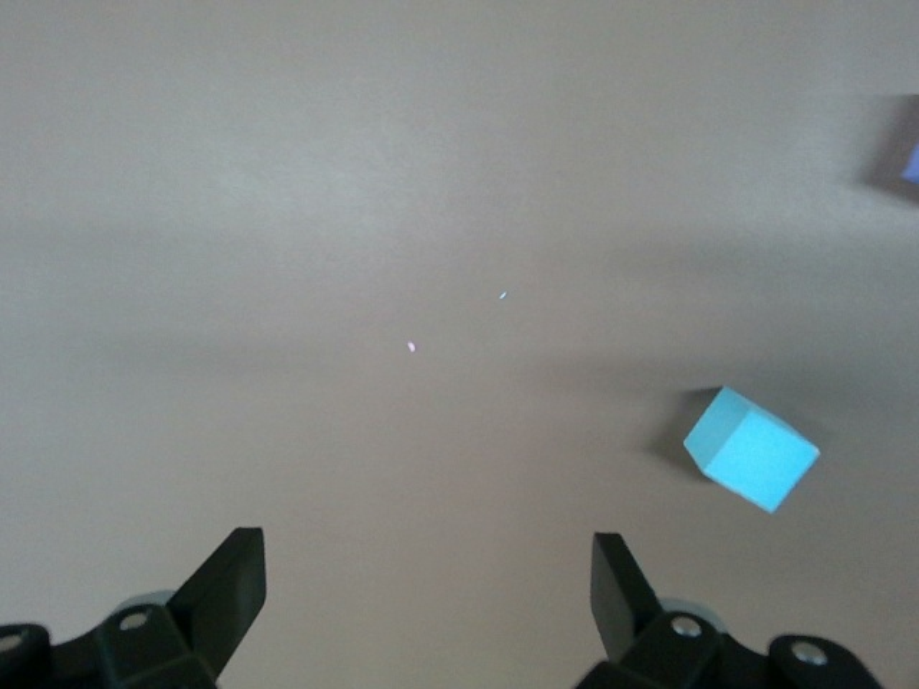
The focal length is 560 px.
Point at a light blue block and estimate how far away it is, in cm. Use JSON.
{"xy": [741, 445], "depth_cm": 40.5}
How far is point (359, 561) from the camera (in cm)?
53.5
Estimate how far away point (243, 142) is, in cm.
45.3
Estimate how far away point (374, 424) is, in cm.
49.9
